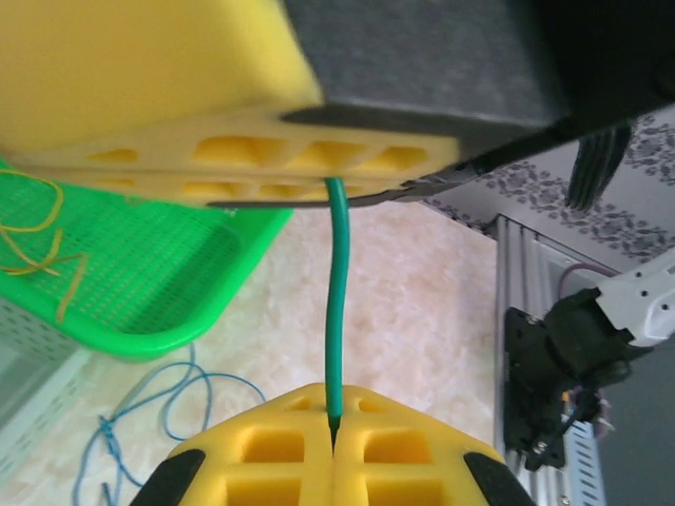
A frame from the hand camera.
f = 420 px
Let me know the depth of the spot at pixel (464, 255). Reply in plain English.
From where the picture was taken, the spot at pixel (464, 255) is about 0.621 meters away.
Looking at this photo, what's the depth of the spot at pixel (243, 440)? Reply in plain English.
The range from the camera to the spot at pixel (243, 440) is 0.070 meters.
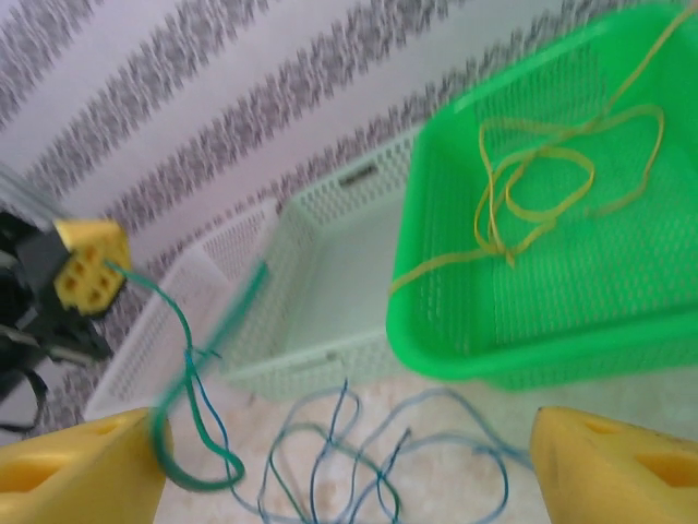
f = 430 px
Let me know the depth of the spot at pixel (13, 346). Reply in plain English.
From where the picture was taken, the spot at pixel (13, 346) is about 0.272 meters away.
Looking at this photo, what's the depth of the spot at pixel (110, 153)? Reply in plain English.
The range from the camera to the spot at pixel (110, 153) is 0.730 meters.
